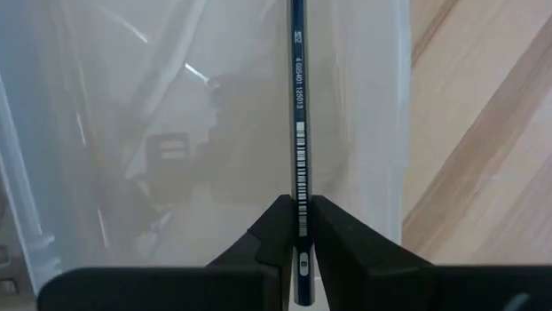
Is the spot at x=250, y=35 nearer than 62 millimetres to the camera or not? no
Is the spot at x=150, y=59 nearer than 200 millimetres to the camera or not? yes
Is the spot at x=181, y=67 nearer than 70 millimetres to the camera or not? no
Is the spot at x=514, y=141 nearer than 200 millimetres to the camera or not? yes
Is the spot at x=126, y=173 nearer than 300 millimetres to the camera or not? yes
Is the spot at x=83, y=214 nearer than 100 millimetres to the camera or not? no
